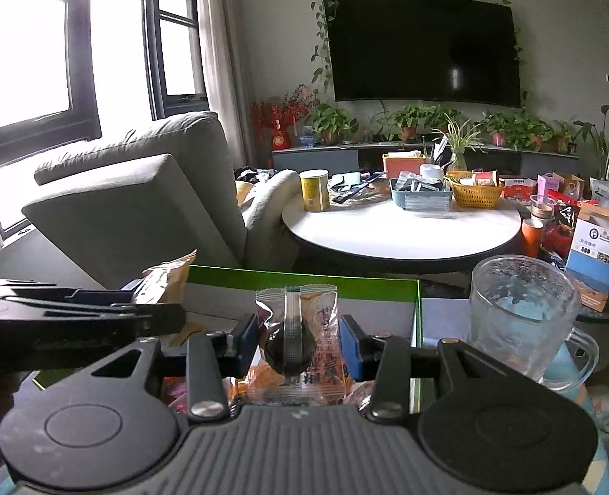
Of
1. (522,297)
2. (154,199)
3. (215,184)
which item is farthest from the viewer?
(215,184)

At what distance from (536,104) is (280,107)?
2227mm

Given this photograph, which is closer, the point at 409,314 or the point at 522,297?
the point at 522,297

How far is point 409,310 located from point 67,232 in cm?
79.8

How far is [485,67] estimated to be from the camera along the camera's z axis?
5.955 ft

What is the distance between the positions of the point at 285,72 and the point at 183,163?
2086mm

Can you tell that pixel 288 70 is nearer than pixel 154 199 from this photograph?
No

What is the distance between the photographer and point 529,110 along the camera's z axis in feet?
6.152

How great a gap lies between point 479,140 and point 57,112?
2.723 metres

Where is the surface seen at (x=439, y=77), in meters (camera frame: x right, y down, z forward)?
(1.053, -1.316, 1.962)

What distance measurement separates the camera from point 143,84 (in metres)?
1.512

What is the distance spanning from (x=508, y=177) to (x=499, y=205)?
60.80 inches

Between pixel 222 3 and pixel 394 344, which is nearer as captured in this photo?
pixel 394 344

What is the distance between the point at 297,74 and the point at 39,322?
2.563m

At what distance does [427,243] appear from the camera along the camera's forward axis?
26.03 inches

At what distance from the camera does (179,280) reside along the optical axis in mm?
199

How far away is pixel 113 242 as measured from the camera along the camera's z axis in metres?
0.625

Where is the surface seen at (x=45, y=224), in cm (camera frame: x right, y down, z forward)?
(-68.9, -6.1, 60.1)

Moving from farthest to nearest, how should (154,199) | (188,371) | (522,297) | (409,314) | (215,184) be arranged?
1. (215,184)
2. (154,199)
3. (409,314)
4. (522,297)
5. (188,371)

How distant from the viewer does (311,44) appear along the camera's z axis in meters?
2.066

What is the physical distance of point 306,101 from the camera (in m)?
2.245

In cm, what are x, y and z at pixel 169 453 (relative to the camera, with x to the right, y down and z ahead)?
(-2.3, 3.5, 4.0)

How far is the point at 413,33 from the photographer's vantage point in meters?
1.833
